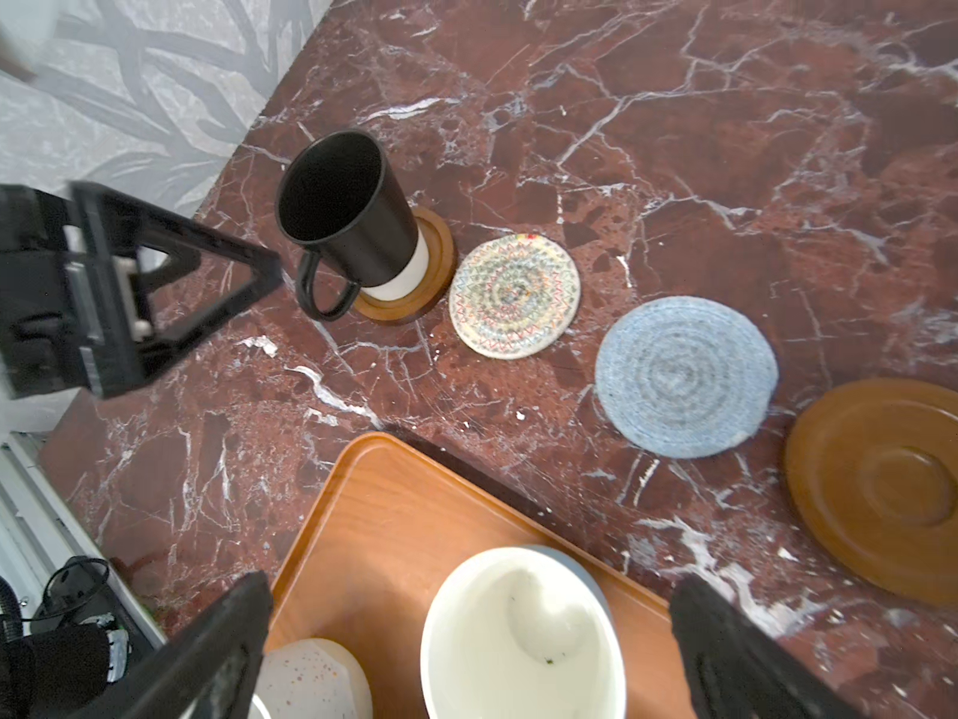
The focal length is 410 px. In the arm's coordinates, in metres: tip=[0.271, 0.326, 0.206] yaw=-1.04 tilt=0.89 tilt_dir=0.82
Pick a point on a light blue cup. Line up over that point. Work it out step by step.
Light blue cup: pixel (520, 636)
Going straight down, the gripper lands at: (530, 564)
Gap right in the image ≈ -0.028 m
Gap up in the image ≈ -0.045 m
Image right, in the arm's axes = (cos(yaw), sin(yaw)) = (cos(-1.04), sin(-1.04)) = (0.506, -0.862)
Image up, in the arm's axes = (-sin(yaw), cos(yaw)) = (0.862, 0.506)
Move = gap right · image right + gap up · image up = -0.028 · (0.506, -0.862) + (-0.045) · (0.862, 0.506) = (-0.053, 0.001) m
Goal = tip + move = (0.271, 0.326) + (-0.053, 0.001) = (0.218, 0.327) m
Distance to move = √((-0.053)² + 0.001²) = 0.053 m
Lined up before the move (within 0.02 m)? 0.053 ≥ 0.02, so no
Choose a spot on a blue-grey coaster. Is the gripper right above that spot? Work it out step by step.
Blue-grey coaster: pixel (684, 375)
Going straight down, the gripper lands at: (530, 564)
Gap right in the image ≈ 0.092 m
Gap up in the image ≈ 0.102 m
Image right, in the arm's axes = (cos(yaw), sin(yaw)) = (cos(-1.04), sin(-1.04)) = (0.506, -0.862)
Image up, in the arm's axes = (-sin(yaw), cos(yaw)) = (0.862, 0.506)
Move = gap right · image right + gap up · image up = 0.092 · (0.506, -0.862) + 0.102 · (0.862, 0.506) = (0.134, -0.028) m
Goal = tip + move = (0.271, 0.326) + (0.134, -0.028) = (0.405, 0.298) m
Distance to move = √(0.134² + (-0.028)²) = 0.137 m
Lined up (within 0.02 m)? 0.137 ≥ 0.02, so no
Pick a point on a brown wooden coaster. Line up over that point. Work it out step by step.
Brown wooden coaster: pixel (437, 262)
Going straight down, the gripper lands at: (530, 564)
Gap right in the image ≈ -0.084 m
Gap up in the image ≈ 0.220 m
Image right, in the arm's axes = (cos(yaw), sin(yaw)) = (cos(-1.04), sin(-1.04)) = (0.506, -0.862)
Image up, in the arm's axes = (-sin(yaw), cos(yaw)) = (0.862, 0.506)
Move = gap right · image right + gap up · image up = -0.084 · (0.506, -0.862) + 0.220 · (0.862, 0.506) = (0.147, 0.184) m
Goal = tip + move = (0.271, 0.326) + (0.147, 0.184) = (0.418, 0.510) m
Distance to move = √(0.147² + 0.184²) = 0.236 m
Lined up before the move (within 0.02 m)? 0.236 ≥ 0.02, so no
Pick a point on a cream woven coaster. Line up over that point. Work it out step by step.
Cream woven coaster: pixel (514, 295)
Going straight down, the gripper lands at: (530, 564)
Gap right in the image ≈ -0.019 m
Gap up in the image ≈ 0.179 m
Image right, in the arm's axes = (cos(yaw), sin(yaw)) = (cos(-1.04), sin(-1.04)) = (0.506, -0.862)
Image up, in the arm's axes = (-sin(yaw), cos(yaw)) = (0.862, 0.506)
Move = gap right · image right + gap up · image up = -0.019 · (0.506, -0.862) + 0.179 · (0.862, 0.506) = (0.145, 0.107) m
Goal = tip + move = (0.271, 0.326) + (0.145, 0.107) = (0.416, 0.433) m
Distance to move = √(0.145² + 0.107²) = 0.180 m
Lined up before the move (within 0.02 m)? 0.180 ≥ 0.02, so no
